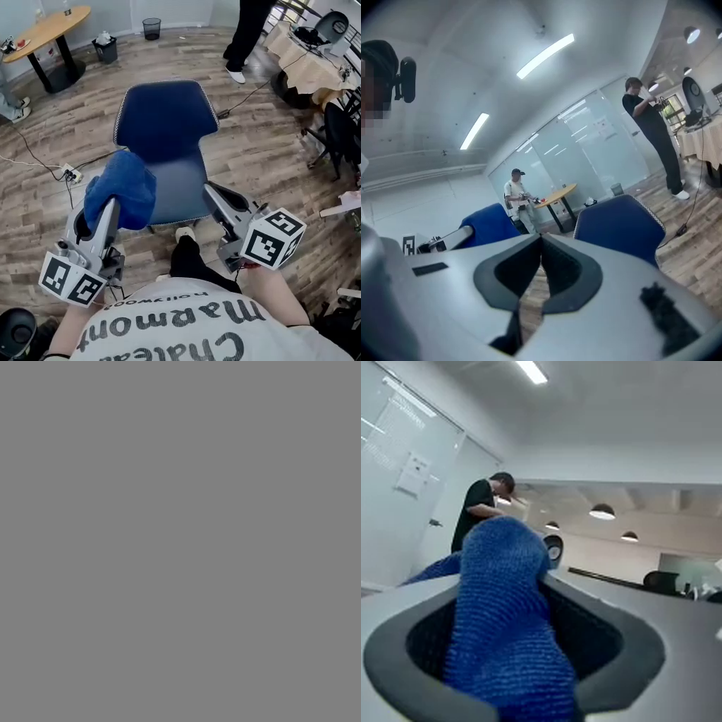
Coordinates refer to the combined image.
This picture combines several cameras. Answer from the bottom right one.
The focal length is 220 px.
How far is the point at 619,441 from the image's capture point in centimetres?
274.1

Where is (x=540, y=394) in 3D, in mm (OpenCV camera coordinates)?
(49, -2436, 3168)

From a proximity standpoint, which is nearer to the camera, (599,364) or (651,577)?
(651,577)

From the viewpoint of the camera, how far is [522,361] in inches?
68.74

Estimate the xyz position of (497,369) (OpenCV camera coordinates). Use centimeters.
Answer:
(-63.8, -261.9, 263.2)

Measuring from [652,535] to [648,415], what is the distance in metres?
5.623

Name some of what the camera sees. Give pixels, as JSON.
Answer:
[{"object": "cloth", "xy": [508, 642]}]

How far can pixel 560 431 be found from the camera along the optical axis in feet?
10.679

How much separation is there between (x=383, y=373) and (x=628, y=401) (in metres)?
3.344

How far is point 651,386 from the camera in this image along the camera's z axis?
255.6 centimetres

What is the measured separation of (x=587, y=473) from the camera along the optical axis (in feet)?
9.575

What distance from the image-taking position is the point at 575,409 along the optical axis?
3166mm

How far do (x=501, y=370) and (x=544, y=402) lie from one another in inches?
39.36

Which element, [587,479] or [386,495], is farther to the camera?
[587,479]

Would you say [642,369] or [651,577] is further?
[642,369]

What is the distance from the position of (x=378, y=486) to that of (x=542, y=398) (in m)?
2.959

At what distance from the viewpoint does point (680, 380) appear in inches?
92.04

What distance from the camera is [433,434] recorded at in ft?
7.729
